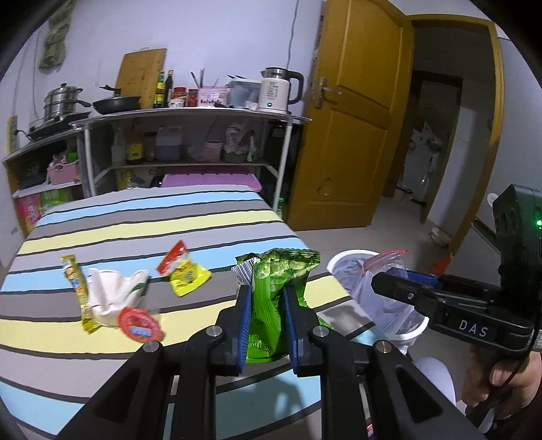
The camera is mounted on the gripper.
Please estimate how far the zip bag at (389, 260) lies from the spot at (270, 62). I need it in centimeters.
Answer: 145.9 centimeters
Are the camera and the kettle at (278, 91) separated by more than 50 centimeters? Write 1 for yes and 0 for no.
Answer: 1
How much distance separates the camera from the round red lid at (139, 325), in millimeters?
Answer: 157 millimeters
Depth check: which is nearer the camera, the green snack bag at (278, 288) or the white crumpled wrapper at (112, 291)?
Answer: the green snack bag
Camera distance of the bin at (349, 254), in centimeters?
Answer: 43.8 centimeters
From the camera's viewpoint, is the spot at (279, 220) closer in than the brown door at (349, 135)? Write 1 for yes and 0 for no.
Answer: 1
